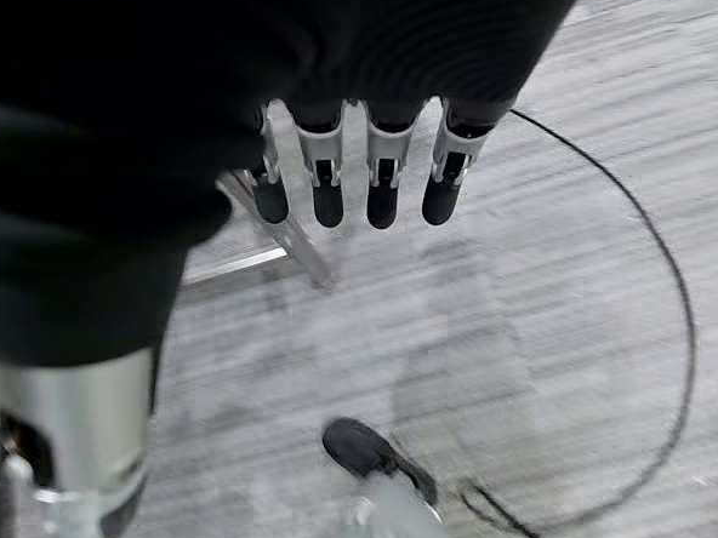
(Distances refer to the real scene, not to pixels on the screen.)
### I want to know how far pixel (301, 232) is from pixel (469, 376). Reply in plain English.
The distance of pixel (301, 232) from pixel (469, 376) is about 32.9 centimeters.

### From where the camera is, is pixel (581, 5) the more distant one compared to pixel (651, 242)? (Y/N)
Y

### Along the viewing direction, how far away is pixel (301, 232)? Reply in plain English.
From where the picture was taken, pixel (301, 232) is about 49.7 centimeters away.

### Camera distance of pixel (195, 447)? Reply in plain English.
The distance between the lens and pixel (195, 447) is 56.9 centimeters.

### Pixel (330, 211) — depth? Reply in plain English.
Relative to the camera, pixel (330, 211) sits at a depth of 21.0 centimeters.

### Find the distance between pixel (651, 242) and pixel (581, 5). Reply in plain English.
Going straight from pixel (651, 242) to pixel (581, 5) covers 44.7 centimeters.

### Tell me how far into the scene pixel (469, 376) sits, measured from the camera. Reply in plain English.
Pixel (469, 376) has a depth from the camera of 57.2 centimeters.

